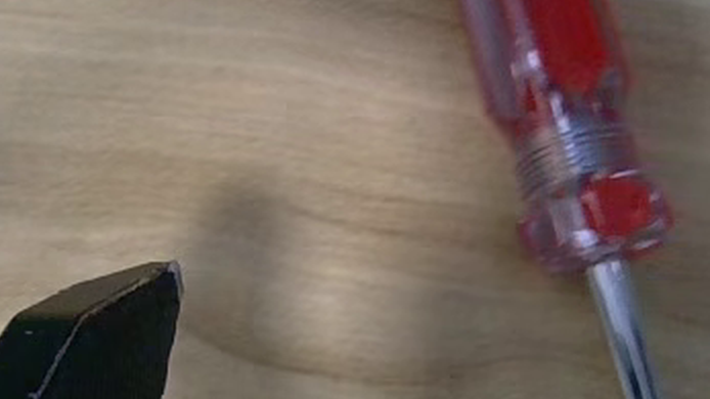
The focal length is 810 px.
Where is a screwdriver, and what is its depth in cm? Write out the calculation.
Pixel: (543, 31)
Opposite edges: (529, 251), (667, 211)
Size in pixels = sqrt((667 - 529)**2 + (251 - 211)**2) = 144 px
Actual size ~ 2.1 cm
Depth = focal length * actual size / size in pixels = 810 * 2.1 / 144 = 11.8 cm
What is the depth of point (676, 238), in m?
0.132
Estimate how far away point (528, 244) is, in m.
0.127
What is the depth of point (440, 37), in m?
0.144
